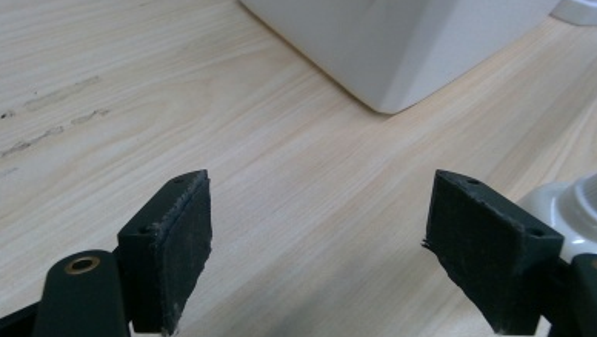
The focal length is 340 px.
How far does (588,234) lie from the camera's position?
0.10 m

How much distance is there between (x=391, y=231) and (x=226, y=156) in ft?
0.28

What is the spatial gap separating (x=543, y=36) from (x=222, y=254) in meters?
0.31

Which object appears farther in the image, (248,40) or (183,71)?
(248,40)

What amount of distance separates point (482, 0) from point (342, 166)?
9.7 centimetres

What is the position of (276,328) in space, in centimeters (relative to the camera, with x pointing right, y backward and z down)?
(-0.8, -12.4, 6.0)

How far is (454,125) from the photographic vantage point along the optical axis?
0.658 ft

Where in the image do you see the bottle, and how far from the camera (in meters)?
[588,208], 0.097 meters

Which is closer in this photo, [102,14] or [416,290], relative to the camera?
[416,290]

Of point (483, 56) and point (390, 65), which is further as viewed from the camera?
point (483, 56)

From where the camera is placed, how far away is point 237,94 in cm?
19.2

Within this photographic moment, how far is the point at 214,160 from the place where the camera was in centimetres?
16.4

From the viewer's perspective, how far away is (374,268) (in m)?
0.14

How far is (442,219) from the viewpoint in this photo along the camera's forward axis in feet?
0.30

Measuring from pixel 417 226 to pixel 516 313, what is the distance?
0.284 ft

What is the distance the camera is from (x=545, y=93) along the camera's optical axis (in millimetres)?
232

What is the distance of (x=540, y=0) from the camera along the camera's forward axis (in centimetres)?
23.0

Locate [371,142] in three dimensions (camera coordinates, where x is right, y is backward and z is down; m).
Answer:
(0.040, -0.184, -0.014)
